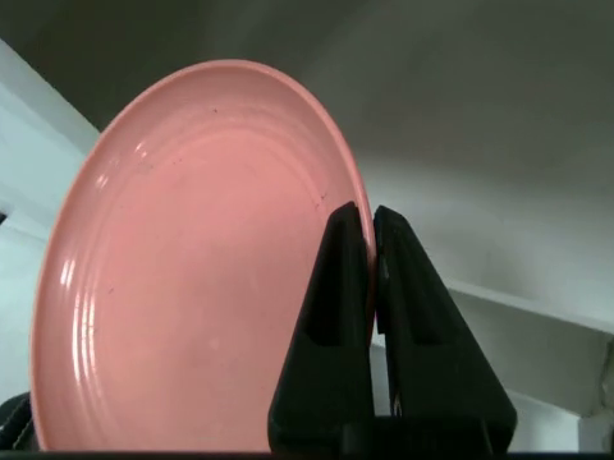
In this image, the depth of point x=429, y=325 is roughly 8.1 cm.
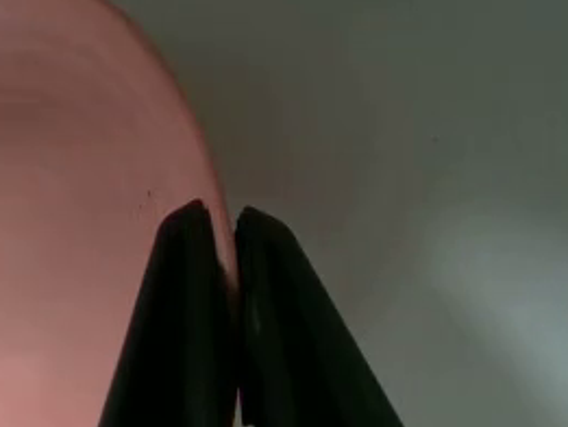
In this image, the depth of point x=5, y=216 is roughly 15.2 cm.
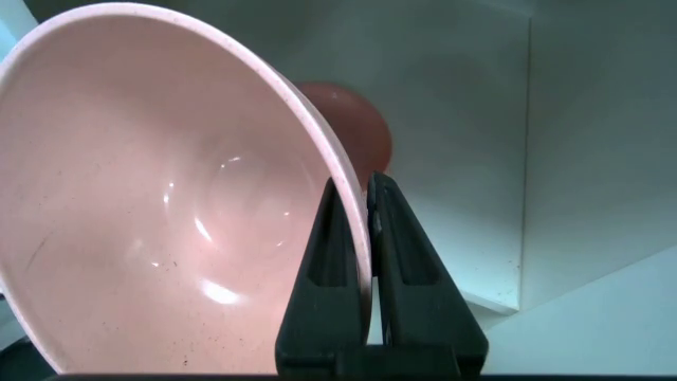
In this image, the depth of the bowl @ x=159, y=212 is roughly 15.8 cm.
